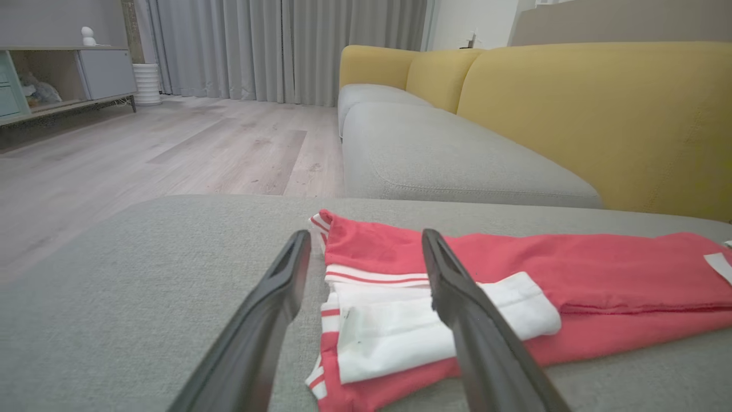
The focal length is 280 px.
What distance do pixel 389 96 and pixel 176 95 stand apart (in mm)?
2800

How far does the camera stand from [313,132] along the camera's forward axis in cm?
222.2

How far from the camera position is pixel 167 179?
1231mm

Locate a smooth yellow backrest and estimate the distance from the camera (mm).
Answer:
(601,114), 686 mm

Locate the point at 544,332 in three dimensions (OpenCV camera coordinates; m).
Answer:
(0.110, 0.070, 0.168)

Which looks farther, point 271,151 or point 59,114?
point 59,114

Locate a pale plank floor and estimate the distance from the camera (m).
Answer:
(171,149), 1.581 m

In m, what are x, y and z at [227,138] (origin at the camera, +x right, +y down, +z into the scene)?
(-0.916, -0.534, 1.851)

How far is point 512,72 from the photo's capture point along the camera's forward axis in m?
1.071

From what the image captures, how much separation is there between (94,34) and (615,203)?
135.94 inches

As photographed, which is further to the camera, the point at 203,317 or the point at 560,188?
the point at 560,188

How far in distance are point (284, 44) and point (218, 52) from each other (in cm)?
73.1

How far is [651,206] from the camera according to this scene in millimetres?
586

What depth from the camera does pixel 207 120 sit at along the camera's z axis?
88.49 inches

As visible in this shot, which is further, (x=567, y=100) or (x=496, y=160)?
(x=567, y=100)

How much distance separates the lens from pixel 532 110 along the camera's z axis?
3.088 feet

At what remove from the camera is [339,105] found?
214.1cm

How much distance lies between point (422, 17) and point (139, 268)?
3.786m

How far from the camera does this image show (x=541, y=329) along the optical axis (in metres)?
0.165
